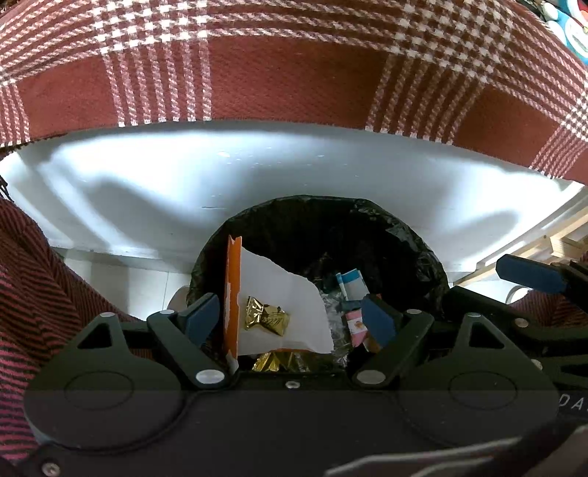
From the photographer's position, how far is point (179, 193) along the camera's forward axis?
0.383 m

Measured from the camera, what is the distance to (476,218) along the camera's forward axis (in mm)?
423

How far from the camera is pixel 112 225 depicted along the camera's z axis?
475 millimetres

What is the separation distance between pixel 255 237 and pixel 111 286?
0.586 meters

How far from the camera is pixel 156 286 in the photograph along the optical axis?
0.671m

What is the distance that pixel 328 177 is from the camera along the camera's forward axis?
350mm

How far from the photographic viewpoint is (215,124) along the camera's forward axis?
27.5cm

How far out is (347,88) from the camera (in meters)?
0.178

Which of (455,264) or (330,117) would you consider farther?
(455,264)

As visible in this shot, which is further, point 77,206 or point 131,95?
point 77,206

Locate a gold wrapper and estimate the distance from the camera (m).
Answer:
[267,315], 0.323 m

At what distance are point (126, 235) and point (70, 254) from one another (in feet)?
1.131

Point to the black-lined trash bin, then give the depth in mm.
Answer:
(396, 227), 297 mm

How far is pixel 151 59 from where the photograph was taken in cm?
14.8

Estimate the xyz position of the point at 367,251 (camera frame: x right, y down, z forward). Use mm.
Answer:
(98, 27, 350)

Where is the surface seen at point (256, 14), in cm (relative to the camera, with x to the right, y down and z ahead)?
(-2.2, -13.3, 12.9)

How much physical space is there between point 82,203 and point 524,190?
0.791 m

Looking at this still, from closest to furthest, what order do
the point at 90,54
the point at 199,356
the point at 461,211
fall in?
the point at 199,356, the point at 90,54, the point at 461,211

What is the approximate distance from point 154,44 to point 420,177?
0.339 meters
